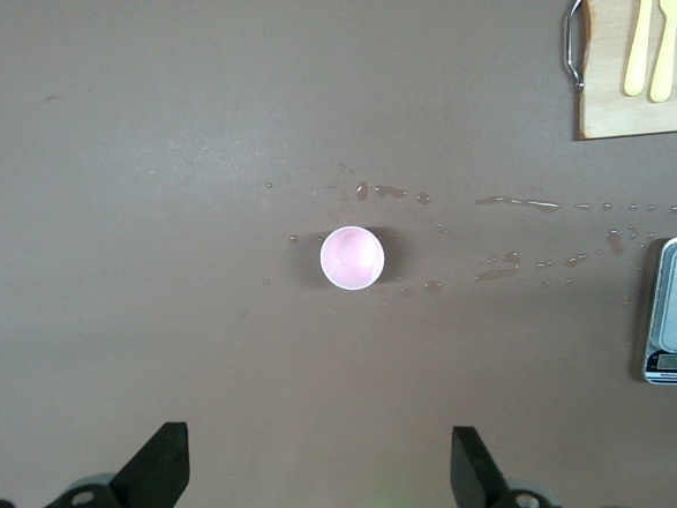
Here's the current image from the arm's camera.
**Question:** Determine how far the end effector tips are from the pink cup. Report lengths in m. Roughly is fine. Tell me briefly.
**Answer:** Roughly 0.41 m.

